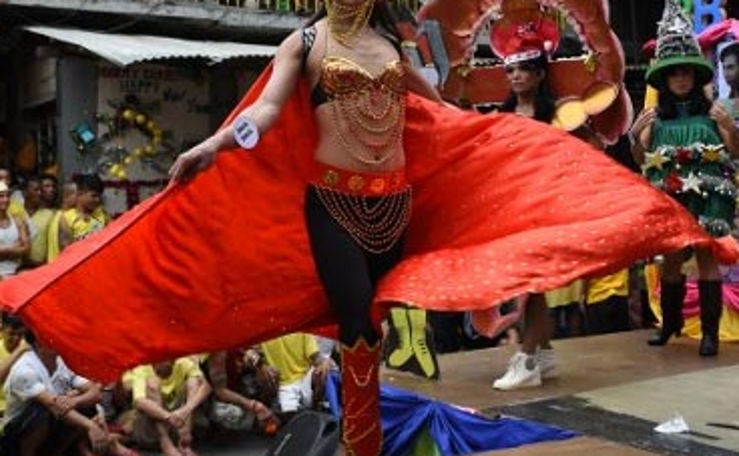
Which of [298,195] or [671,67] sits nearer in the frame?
[298,195]

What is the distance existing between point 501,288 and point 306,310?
0.81 m

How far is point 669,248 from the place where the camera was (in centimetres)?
289

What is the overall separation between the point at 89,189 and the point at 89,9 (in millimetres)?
2882

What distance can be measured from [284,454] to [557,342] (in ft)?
7.67

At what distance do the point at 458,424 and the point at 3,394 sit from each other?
304 cm

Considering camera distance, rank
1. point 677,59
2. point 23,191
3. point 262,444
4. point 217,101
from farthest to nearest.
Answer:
1. point 217,101
2. point 23,191
3. point 262,444
4. point 677,59

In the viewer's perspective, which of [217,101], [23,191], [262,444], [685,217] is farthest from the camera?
[217,101]

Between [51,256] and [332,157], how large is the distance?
6030 millimetres

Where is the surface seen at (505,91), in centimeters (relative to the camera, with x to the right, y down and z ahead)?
(79, -80, 604)

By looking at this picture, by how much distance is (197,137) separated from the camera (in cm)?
1148

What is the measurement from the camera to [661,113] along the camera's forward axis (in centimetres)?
593

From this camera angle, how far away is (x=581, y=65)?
17.9 ft

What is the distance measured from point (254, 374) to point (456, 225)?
4.32m

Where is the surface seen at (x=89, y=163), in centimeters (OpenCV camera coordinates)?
(-292, -67, 1045)

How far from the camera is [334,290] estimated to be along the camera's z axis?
115 inches

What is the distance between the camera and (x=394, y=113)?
2.98 m

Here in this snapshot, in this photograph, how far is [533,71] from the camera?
5131 mm

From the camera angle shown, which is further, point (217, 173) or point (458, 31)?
point (458, 31)

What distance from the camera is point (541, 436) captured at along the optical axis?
426 cm

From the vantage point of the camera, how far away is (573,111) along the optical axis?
5.28 meters

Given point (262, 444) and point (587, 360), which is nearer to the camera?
point (587, 360)

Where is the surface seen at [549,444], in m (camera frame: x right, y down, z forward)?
(0.68, 0.83, 4.04)
